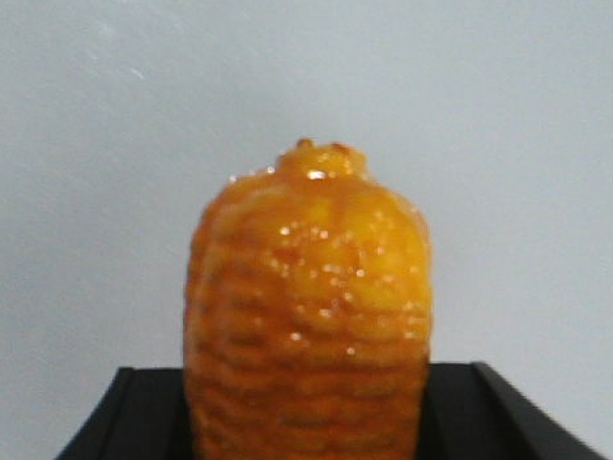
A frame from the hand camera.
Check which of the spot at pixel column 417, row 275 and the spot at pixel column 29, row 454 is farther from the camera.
the spot at pixel column 29, row 454
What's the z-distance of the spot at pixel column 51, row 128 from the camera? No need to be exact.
199 mm
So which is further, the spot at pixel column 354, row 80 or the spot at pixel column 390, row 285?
the spot at pixel column 354, row 80
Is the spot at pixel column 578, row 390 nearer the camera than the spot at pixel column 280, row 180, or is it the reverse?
the spot at pixel column 280, row 180
